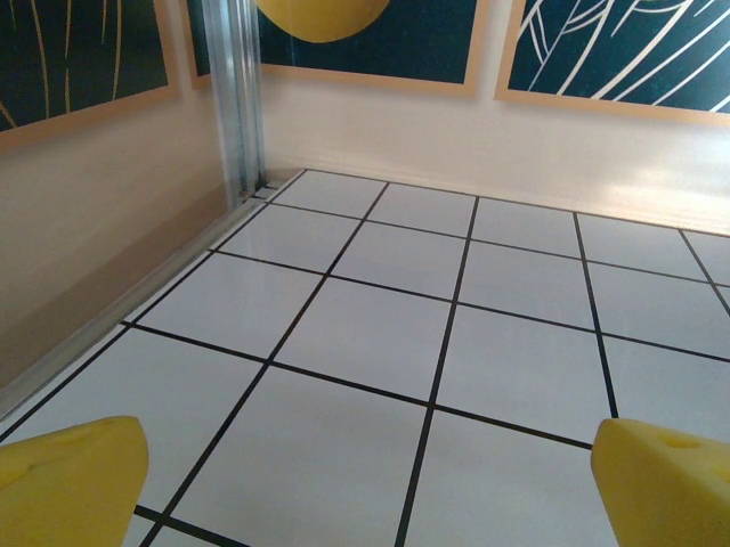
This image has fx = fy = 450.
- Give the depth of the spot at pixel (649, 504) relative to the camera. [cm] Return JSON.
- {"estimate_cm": 7.7}
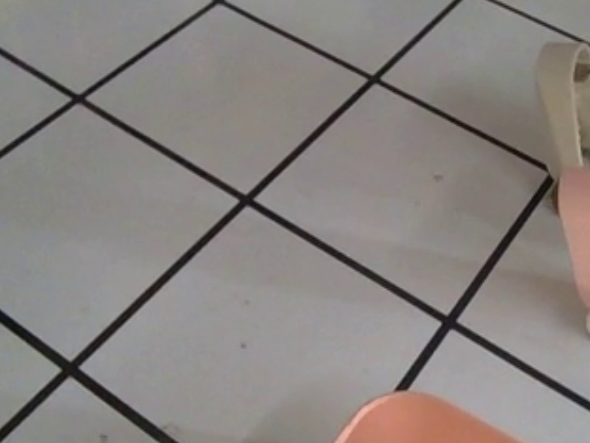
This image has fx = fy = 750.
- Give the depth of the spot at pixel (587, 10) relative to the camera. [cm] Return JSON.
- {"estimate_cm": 41.6}
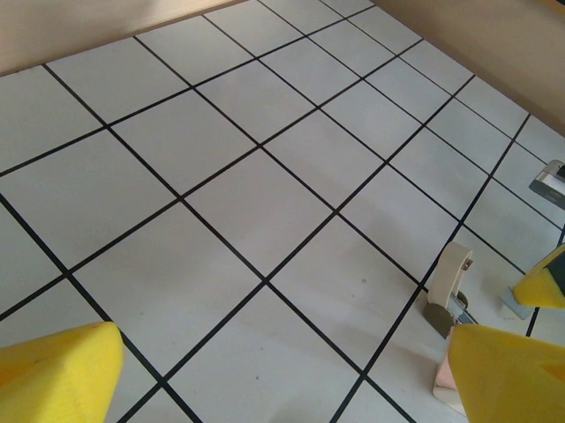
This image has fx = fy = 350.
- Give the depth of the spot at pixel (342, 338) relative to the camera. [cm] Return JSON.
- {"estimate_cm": 26.7}
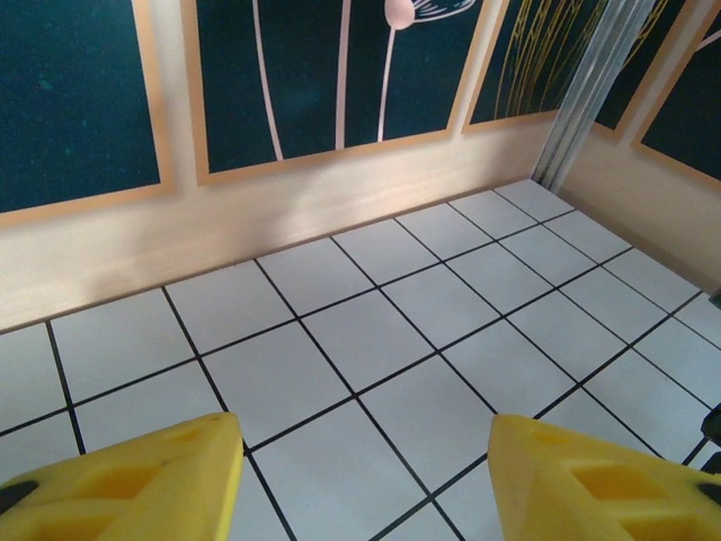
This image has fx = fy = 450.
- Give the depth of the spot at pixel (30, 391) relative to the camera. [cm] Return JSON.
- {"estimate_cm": 34.4}
